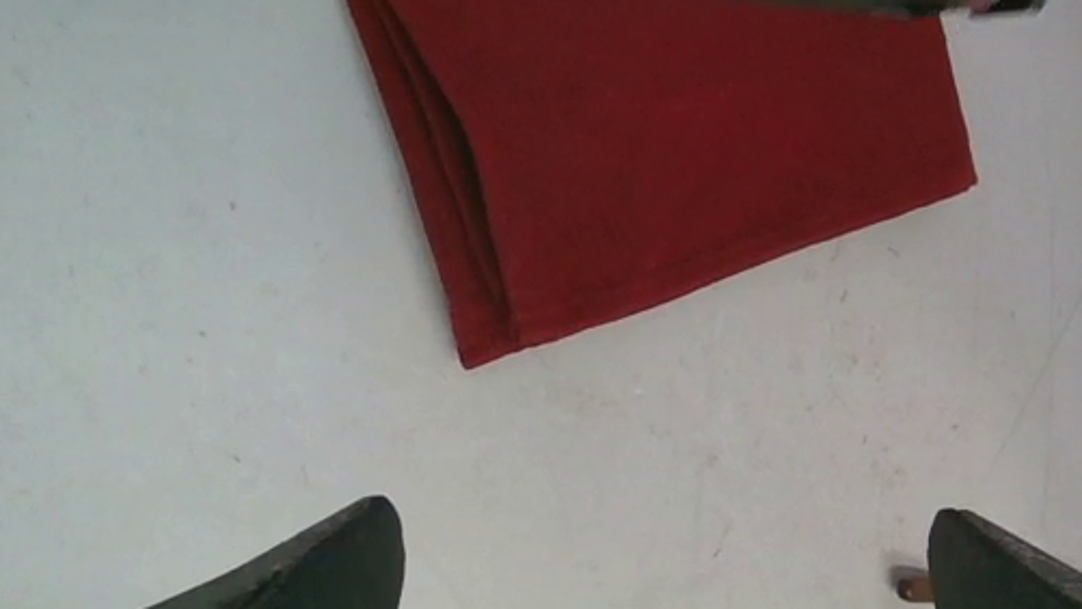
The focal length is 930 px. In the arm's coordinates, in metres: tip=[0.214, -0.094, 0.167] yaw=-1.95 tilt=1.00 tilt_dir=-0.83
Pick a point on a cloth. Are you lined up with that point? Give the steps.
Cloth: at (646, 134)
Spot straight below the gripper: (364, 468)
Error right in the picture ≈ 0.099 m
Error up in the picture ≈ 0.115 m
Picture right, in the arm's axes = (cos(yaw), sin(yaw)) = (cos(-1.95), sin(-1.95)) = (-0.370, -0.929)
Picture up, in the arm's axes = (-sin(yaw), cos(yaw)) = (0.929, -0.370)
Move = error right * picture right + error up * picture up = 0.099 * (-0.370, -0.929) + 0.115 * (0.929, -0.370) = (0.070, -0.135) m
Target = tip + move = (0.214, -0.094) + (0.070, -0.135) = (0.284, -0.229) m
Distance to move = sqrt(0.070^2 + (-0.135)^2) = 0.152 m
Lined up (within 0.02 m)? 0.152 >= 0.02, so no
